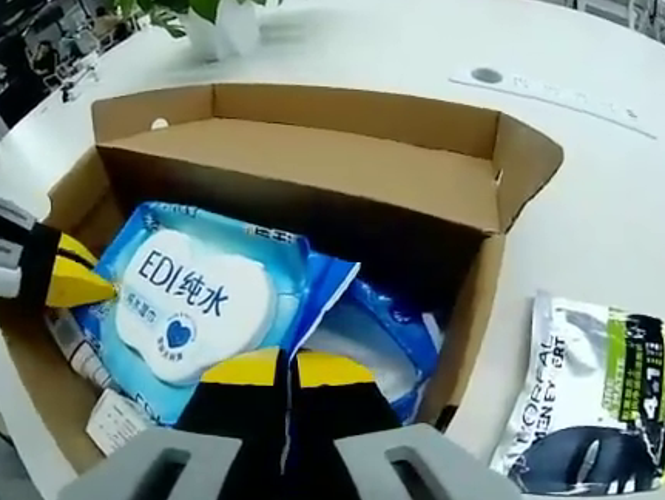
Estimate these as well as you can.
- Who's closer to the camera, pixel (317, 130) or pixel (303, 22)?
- Pixel (317, 130).
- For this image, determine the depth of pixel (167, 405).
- 12.3 centimeters.
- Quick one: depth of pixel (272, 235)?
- 14.7 centimeters.
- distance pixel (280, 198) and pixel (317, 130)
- 14.8 centimeters.
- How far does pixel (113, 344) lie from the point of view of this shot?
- 15.1 centimeters.
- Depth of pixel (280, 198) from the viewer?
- 14.9 centimeters.
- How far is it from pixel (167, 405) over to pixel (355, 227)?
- 11.8 centimeters.
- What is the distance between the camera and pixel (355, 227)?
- 13.9 centimeters.
